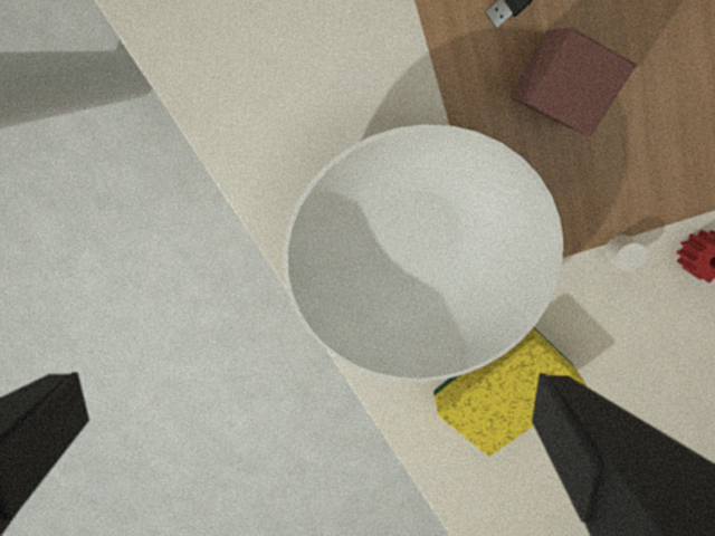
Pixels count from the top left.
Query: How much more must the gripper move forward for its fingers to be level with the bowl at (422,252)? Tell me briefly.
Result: It's 27.0 centimetres.
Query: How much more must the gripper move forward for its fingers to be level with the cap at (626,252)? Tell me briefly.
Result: It's 25.6 centimetres.
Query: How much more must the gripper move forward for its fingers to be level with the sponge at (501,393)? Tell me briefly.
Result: It's 24.8 centimetres.
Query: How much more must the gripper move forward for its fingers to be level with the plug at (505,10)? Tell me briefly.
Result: It's 26.1 centimetres.
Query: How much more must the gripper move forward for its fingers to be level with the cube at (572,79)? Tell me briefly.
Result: It's 22.4 centimetres.
